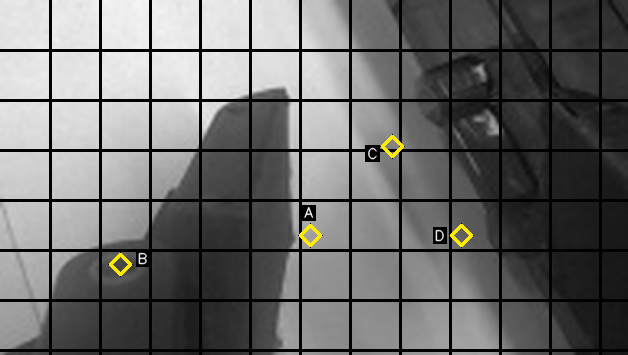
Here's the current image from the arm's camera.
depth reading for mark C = 0.134 metres.
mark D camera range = 0.131 metres.
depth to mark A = 0.124 metres.
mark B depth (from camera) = 0.071 metres.
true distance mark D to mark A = 0.028 metres.
